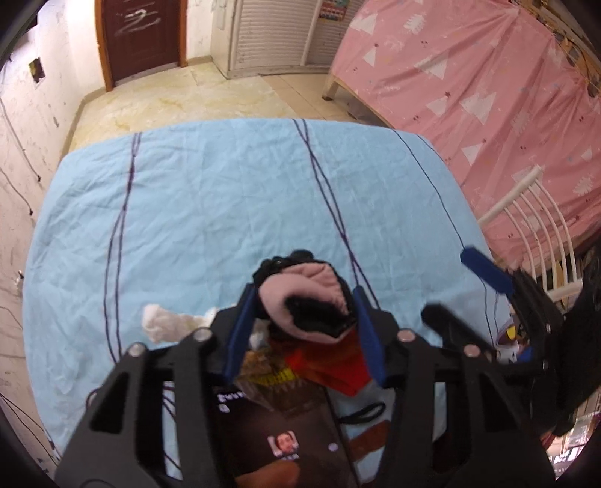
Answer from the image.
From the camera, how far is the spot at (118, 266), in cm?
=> 14.5
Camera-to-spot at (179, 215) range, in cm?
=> 18.0
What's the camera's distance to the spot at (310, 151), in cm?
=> 25.3
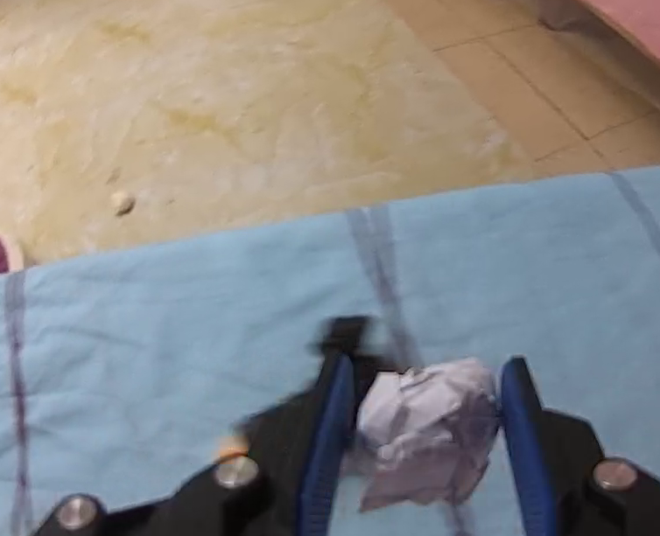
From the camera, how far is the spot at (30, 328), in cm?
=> 26.2
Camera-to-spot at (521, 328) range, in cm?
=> 25.5
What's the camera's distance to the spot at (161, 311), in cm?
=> 26.6
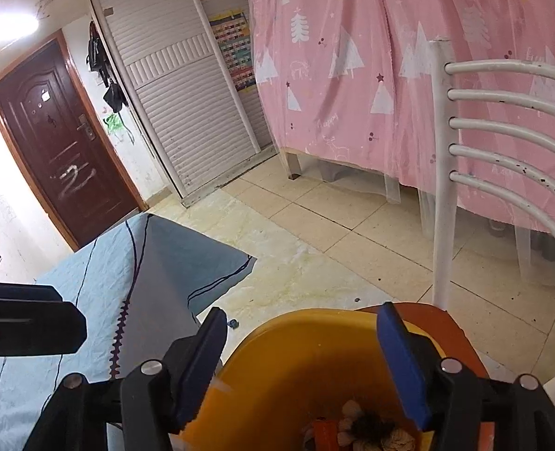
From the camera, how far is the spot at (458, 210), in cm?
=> 109.8
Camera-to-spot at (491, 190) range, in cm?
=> 26.1
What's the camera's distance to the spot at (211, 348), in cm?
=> 9.8
